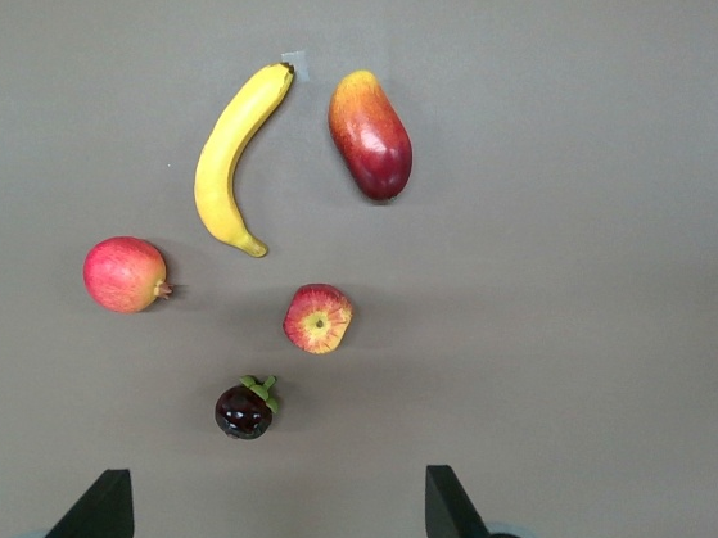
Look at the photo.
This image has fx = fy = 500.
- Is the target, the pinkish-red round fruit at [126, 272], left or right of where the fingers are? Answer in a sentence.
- To bring the tool in line with the pinkish-red round fruit at [126, 272], nudge it left.
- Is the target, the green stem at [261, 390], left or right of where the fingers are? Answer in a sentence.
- To bring the tool in line with the green stem at [261, 390], nudge it left.
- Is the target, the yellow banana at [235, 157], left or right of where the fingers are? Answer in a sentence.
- To bring the tool in line with the yellow banana at [235, 157], nudge it left.
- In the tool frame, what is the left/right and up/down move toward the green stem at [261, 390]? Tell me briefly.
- Go 46 mm left and 78 mm down.
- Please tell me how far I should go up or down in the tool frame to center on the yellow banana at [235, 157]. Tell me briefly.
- You'd move 164 mm up.
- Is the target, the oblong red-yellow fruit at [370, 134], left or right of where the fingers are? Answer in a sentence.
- To bring the tool in line with the oblong red-yellow fruit at [370, 134], nudge it right.
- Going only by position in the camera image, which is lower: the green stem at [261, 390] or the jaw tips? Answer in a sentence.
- In the camera image, the jaw tips appear lower than the green stem at [261, 390].
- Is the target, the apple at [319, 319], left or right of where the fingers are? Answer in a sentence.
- To bring the tool in line with the apple at [319, 319], nudge it right.
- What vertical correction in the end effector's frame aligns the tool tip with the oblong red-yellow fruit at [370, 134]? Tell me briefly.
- The gripper should go 178 mm up.
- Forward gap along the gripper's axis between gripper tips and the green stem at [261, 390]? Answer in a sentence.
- Along where the gripper points, the separation between its tips and the green stem at [261, 390] is 364 mm.
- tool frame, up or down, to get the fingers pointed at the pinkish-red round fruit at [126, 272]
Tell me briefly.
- Move the gripper up.
